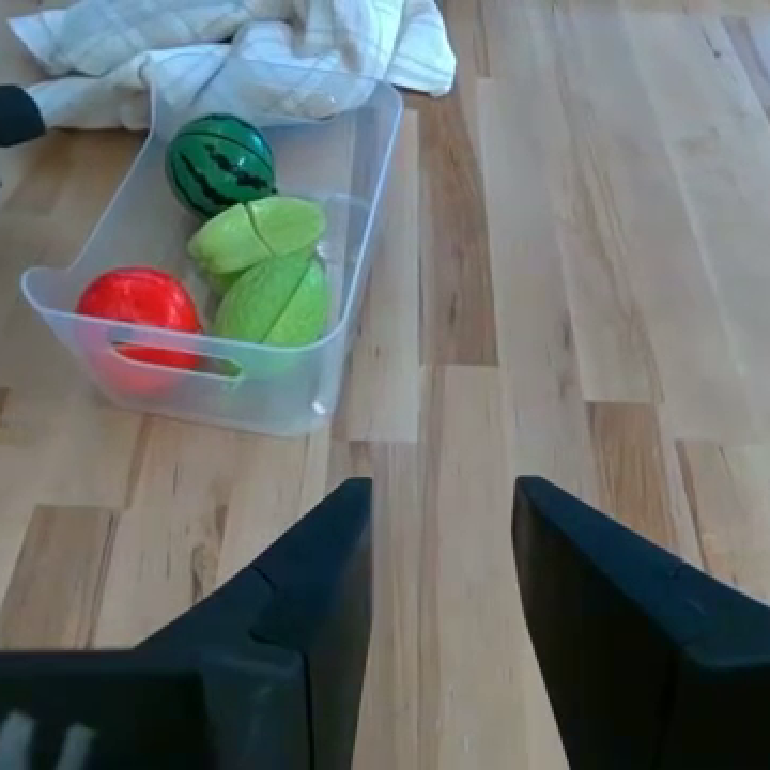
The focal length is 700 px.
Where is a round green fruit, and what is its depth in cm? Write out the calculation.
Position in the image: (217, 159)
Opposite edges: (169, 180), (267, 144)
Size in pixels = sqrt((267 - 169)^2 + (180 - 144)^2) = 104 px
True size: about 5.9 cm
Depth = focal length * true size / size in pixels = 700 * 5.9 / 104 = 39.7 cm
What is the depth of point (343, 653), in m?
0.074
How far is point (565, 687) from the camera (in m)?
0.084
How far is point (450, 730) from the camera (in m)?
0.273
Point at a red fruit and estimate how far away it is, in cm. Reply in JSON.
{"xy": [137, 311], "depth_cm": 30.4}
